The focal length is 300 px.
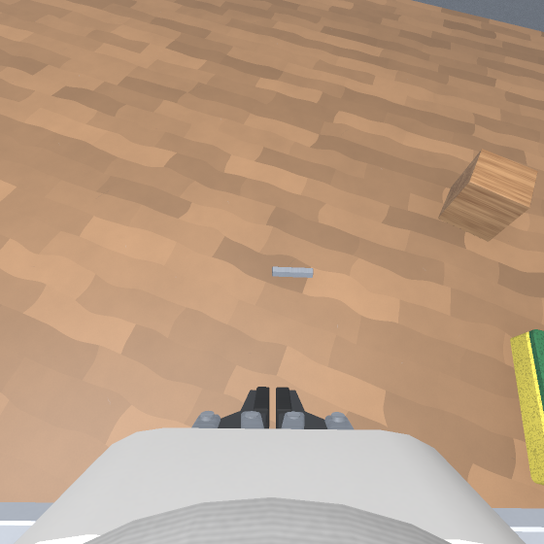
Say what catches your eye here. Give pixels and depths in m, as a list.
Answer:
- cube [489, 195]: 0.272 m

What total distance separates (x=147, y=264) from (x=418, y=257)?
253mm

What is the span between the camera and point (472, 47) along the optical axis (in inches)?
19.73

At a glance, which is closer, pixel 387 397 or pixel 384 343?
pixel 387 397

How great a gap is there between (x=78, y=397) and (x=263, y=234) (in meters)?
0.196

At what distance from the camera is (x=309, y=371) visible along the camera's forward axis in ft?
0.770

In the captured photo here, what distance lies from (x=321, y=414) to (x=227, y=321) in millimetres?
100

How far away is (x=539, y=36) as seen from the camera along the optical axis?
0.536 m

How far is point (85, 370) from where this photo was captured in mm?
224

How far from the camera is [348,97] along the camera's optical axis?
41.0 centimetres

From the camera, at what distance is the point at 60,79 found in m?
0.388

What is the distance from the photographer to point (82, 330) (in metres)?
0.238

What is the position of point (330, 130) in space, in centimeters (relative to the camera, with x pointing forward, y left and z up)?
(37.5, -7.2, 17.4)

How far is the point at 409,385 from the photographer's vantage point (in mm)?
235

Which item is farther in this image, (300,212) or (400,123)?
(400,123)

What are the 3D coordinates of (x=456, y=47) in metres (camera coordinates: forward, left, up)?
(0.497, -0.301, 0.368)

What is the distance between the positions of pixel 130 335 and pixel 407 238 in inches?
10.53
